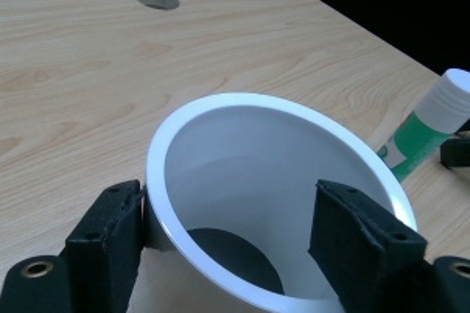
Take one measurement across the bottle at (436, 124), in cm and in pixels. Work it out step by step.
Actual size ≈ 2.4 cm
Endpoints: (417, 105), (448, 136)
Size in the image = √((448 − 417)² + (136 − 105)²) = 44 px
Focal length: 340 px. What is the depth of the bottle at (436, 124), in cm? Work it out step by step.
Depth = focal length × actual size / size in the image = 340 × 2.4 / 44 = 18.5 cm
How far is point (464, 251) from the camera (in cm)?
23.4
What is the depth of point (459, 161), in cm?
28.1
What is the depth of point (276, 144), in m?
0.137
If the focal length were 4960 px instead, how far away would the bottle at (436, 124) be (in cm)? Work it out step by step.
Depth = focal length × actual size / size in the image = 4960 × 2.4 / 44 = 270.5 cm
